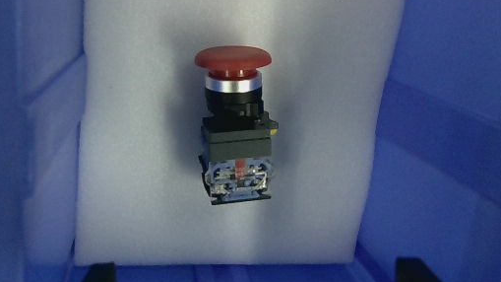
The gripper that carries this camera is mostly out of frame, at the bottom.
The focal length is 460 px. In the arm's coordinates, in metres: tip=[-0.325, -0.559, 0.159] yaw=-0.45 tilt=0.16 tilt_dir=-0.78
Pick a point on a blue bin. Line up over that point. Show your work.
Blue bin: pixel (449, 200)
Spot straight below the gripper: (218, 191)
Gap right in the image ≈ 0.104 m
Gap up in the image ≈ 0.001 m
Image right, in the arm's axes = (cos(yaw), sin(yaw)) = (cos(-0.45), sin(-0.45)) = (0.900, -0.435)
Image up, in the arm's axes = (-sin(yaw), cos(yaw)) = (0.435, 0.900)
Move = gap right × image right + gap up × image up = 0.104 × (0.900, -0.435) + 0.001 × (0.435, 0.900) = (0.094, -0.044) m
New position = tip + move = (-0.325, -0.559) + (0.094, -0.044) = (-0.231, -0.603) m
Distance to move = √(0.094² + (-0.044)²) = 0.104 m
Lined up to begin with (within 0.02 m)? 0.104 ≥ 0.02, so no
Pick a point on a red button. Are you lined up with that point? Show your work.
Red button: pixel (232, 62)
Spot straight below the gripper: (218, 191)
Gap right in the image ≈ 0.006 m
Gap up in the image ≈ 0.067 m
Image right, in the arm's axes = (cos(yaw), sin(yaw)) = (cos(-0.45), sin(-0.45)) = (0.900, -0.435)
Image up, in the arm's axes = (-sin(yaw), cos(yaw)) = (0.435, 0.900)
Move = gap right × image right + gap up × image up = 0.006 × (0.900, -0.435) + 0.067 × (0.435, 0.900) = (0.035, 0.058) m
New position = tip + move = (-0.325, -0.559) + (0.035, 0.058) = (-0.290, -0.501) m
Distance to move = √(0.035² + 0.058²) = 0.068 m
Lined up (within 0.02 m)? 0.068 ≥ 0.02, so no
